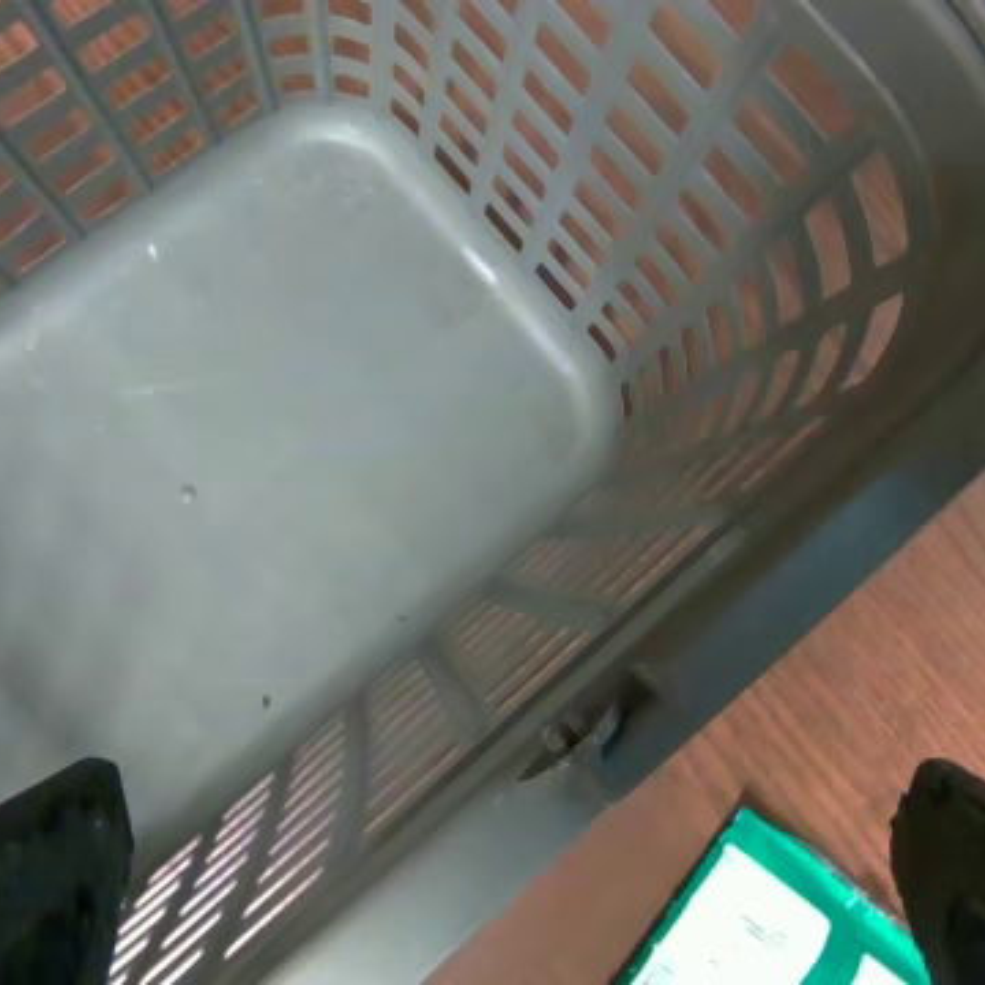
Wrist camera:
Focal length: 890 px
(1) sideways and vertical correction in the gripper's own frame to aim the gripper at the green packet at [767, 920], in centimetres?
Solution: right 11.9 centimetres, down 28.4 centimetres
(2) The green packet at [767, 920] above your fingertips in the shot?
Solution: no
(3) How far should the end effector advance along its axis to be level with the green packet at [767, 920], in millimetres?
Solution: about 208 millimetres
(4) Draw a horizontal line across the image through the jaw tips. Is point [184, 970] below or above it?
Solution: below
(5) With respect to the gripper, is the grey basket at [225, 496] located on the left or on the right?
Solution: left
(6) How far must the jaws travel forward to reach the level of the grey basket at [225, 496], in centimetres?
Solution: about 29.2 centimetres
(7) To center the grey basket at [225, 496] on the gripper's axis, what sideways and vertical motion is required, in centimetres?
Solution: left 12.9 centimetres, down 10.7 centimetres
